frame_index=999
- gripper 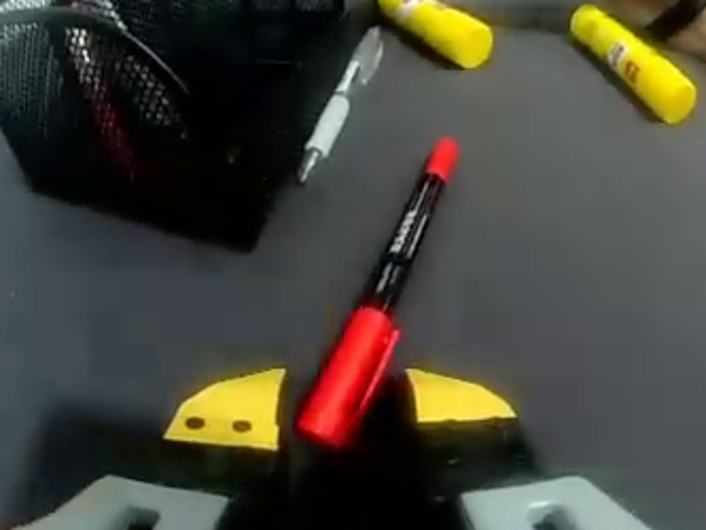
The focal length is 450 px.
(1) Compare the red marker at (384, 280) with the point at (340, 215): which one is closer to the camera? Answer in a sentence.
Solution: Weighing the red marker at (384, 280) against the point at (340, 215) for camera distance, the nearer is the red marker at (384, 280).
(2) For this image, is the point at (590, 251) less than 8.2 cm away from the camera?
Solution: nope
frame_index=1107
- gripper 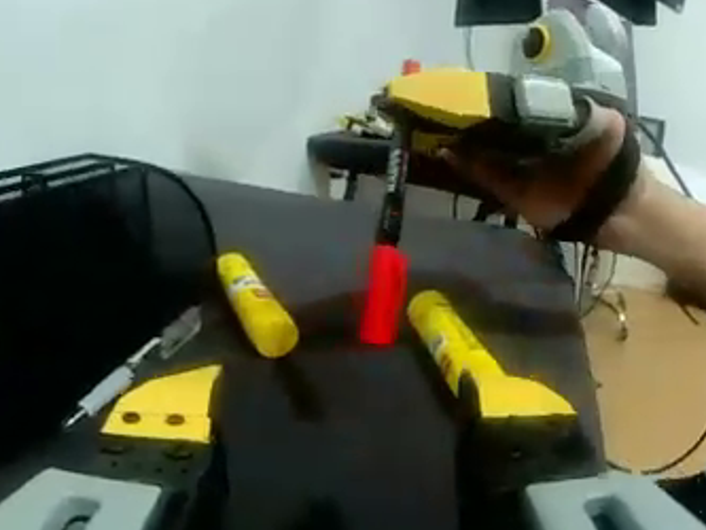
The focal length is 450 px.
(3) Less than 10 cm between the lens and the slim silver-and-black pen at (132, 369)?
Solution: nope
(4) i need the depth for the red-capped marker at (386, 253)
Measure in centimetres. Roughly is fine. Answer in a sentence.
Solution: From the lens, the red-capped marker at (386, 253) is about 19 cm away.
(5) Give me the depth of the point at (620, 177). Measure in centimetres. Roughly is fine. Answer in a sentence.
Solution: The camera is separated from the point at (620, 177) by 25 cm.
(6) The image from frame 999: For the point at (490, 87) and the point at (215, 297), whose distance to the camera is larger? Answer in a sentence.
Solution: Ranking the point at (490, 87) and the point at (215, 297) by depth, the farther comes out as the point at (490, 87).
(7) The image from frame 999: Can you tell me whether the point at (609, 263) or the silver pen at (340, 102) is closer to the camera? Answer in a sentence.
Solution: Measured from the camera, the closer of the point at (609, 263) and the silver pen at (340, 102) is the point at (609, 263).
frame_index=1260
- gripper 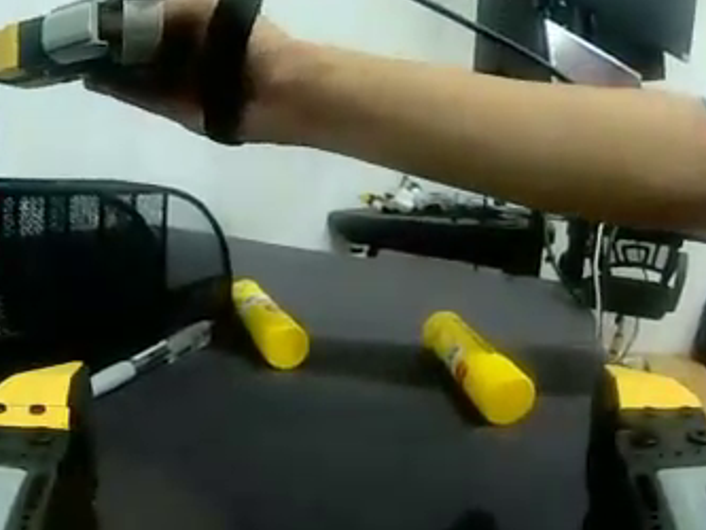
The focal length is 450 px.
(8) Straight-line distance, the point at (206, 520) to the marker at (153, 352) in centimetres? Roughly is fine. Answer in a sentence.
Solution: The actual distance between the point at (206, 520) and the marker at (153, 352) is close to 13 cm.
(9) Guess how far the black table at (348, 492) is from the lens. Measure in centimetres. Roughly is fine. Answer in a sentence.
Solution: The z-distance from the camera to the black table at (348, 492) is 16 cm.
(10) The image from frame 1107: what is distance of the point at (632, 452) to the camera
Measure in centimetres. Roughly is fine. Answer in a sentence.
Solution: From the look of it, the point at (632, 452) is 108 cm from the camera.
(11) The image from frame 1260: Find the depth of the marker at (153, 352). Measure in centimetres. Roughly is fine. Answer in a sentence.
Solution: The marker at (153, 352) sits 24 cm from the camera.
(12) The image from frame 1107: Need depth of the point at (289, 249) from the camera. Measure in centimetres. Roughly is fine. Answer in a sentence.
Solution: The distance from the camera to the point at (289, 249) is 46 cm.
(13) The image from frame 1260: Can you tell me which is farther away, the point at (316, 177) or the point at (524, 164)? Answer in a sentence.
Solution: In terms of distance to the camera, between the point at (316, 177) and the point at (524, 164) the larger belongs to the point at (316, 177).
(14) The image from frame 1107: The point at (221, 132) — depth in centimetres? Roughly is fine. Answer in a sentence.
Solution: The photo places the point at (221, 132) at a depth of 94 cm.
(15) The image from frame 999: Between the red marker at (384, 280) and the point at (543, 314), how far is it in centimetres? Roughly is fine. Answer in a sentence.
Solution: The Euclidean distance from the point at (543, 314) to the red marker at (384, 280) measures 6 cm.
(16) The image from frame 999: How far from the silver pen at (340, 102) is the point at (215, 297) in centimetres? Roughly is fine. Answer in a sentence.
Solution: distance from the point at (215, 297) to the silver pen at (340, 102) is roughly 12 cm
